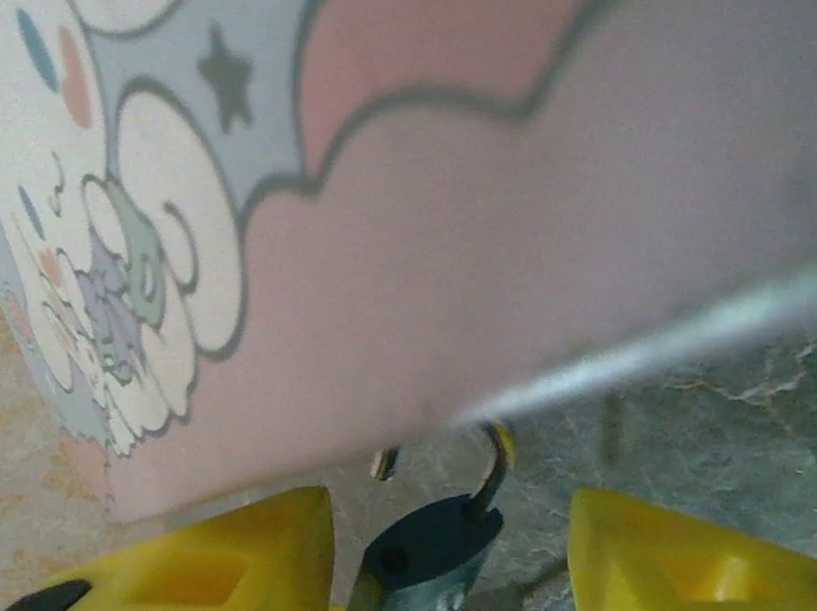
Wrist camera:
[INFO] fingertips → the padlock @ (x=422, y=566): 1.2 centimetres
